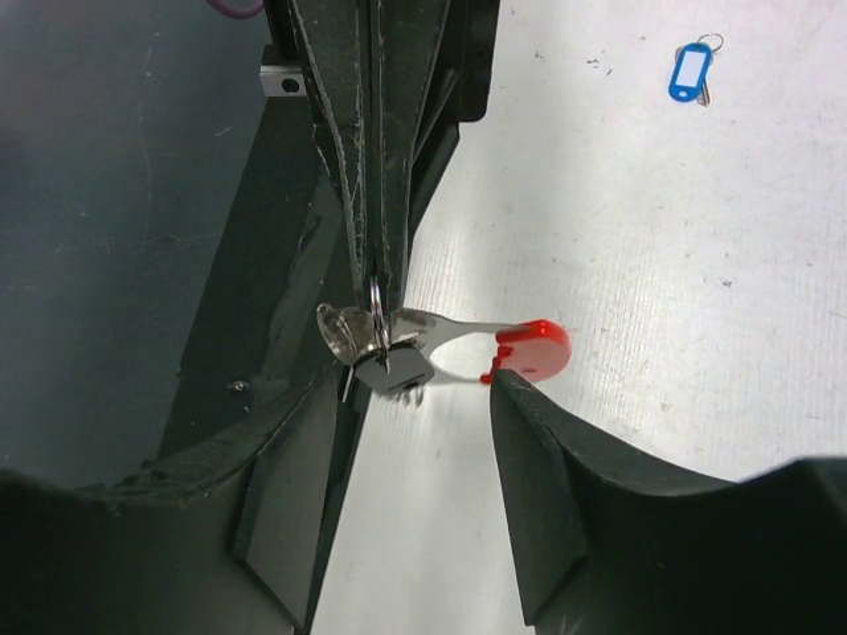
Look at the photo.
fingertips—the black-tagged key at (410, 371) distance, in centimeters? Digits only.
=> 0.5
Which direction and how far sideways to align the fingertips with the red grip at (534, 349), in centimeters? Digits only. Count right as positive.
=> 4.2
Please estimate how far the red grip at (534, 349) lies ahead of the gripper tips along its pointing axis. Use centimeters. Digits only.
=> 2.4
